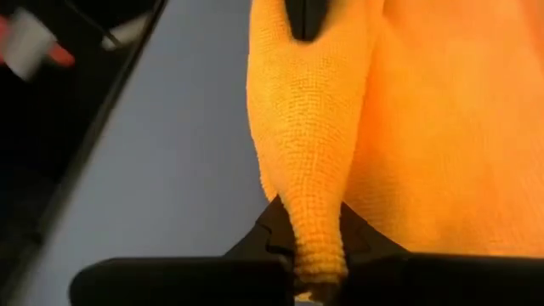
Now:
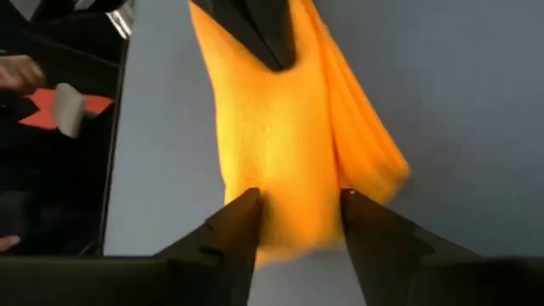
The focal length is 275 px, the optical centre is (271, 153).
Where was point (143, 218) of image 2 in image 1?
[145, 217]
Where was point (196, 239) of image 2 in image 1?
on the gripper
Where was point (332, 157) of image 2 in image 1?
moved
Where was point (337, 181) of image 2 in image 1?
moved
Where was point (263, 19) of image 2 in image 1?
moved
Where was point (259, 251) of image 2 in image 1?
moved
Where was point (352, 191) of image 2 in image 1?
on the gripper
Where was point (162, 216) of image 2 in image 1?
[184, 226]
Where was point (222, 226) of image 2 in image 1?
on the gripper
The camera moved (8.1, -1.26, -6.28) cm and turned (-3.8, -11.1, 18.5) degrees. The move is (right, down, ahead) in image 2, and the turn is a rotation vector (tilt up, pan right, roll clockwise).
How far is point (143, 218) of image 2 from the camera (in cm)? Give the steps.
Match in image 1: (145, 217)
Lens distortion: small
Without the rotation = (145, 217) rotated by (3.8, 11.1, -18.5) degrees = (227, 221)
Parallax in x = 227 - 143 = 84 px
Pixels from centre = 227 - 271 = -44 px
Depth = (focal length · move right - pixels from centre · move ahead) / parallax = (275 · 8.1 - (-44) · (-6.28)) / 84 = (2227.5 - 276.32) / 84 = 1951.18 / 84 = 23.2 cm
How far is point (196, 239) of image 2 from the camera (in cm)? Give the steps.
Match in image 1: it moves with the camera, so can't triangulate
Estimated depth ≈ 6.5 cm
